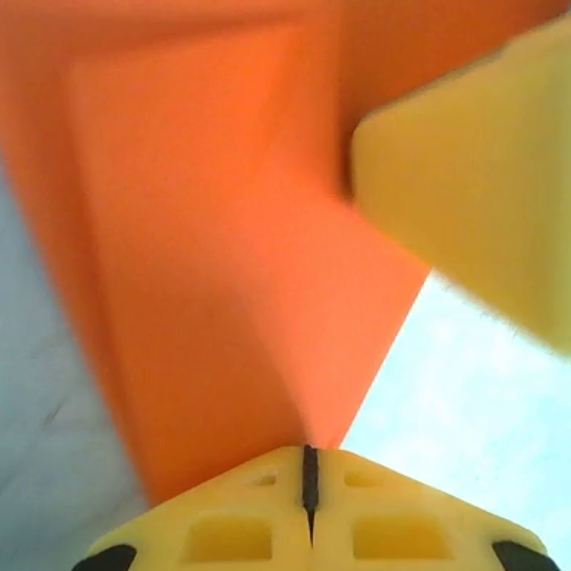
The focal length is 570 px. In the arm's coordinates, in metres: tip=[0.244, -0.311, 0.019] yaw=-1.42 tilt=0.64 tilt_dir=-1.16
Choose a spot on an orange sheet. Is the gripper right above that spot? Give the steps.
Orange sheet: at (175, 75)
Spot straight below the gripper: (300, 473)
Error right in the picture ≈ -0.018 m
Error up in the picture ≈ 0.063 m
Picture right, in the arm's axes = (cos(yaw), sin(yaw)) = (cos(-1.42), sin(-1.42)) = (0.150, -0.989)
Picture up, in the arm's axes = (-sin(yaw), cos(yaw)) = (0.989, 0.150)
Move = error right * picture right + error up * picture up = -0.018 * (0.150, -0.989) + 0.063 * (0.989, 0.150) = (0.060, 0.027) m
Target = tip + move = (0.244, -0.311) + (0.060, 0.027) = (0.304, -0.284) m
Length of the move = sqrt(0.060^2 + 0.027^2) = 0.066 m
Lined up (within 0.02 m)? 0.066 >= 0.02, so no
